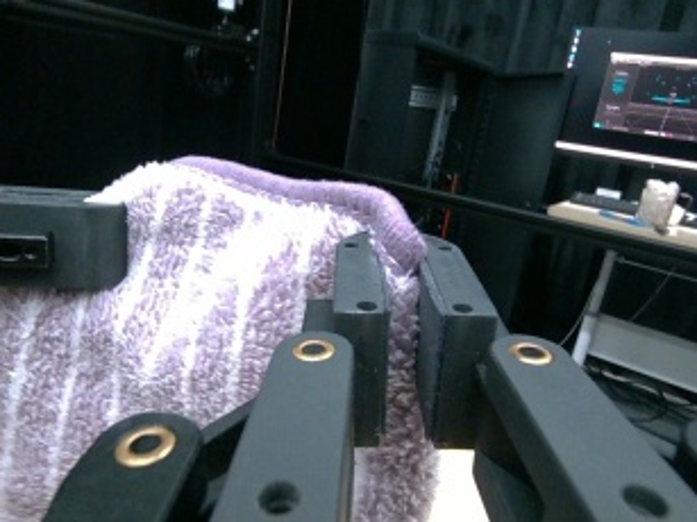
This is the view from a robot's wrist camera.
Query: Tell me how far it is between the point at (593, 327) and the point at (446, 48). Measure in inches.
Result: The actual distance between the point at (593, 327) and the point at (446, 48) is close to 40.7 inches.
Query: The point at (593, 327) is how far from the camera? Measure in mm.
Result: From the viewpoint of this photo, the point at (593, 327) is 1597 millimeters away.
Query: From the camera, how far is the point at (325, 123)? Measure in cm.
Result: The distance from the camera to the point at (325, 123) is 149.9 centimeters.
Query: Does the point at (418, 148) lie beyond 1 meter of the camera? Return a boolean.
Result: true
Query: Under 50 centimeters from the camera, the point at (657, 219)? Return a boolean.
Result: false
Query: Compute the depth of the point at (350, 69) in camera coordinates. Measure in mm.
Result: The point at (350, 69) sits 1420 millimeters from the camera.
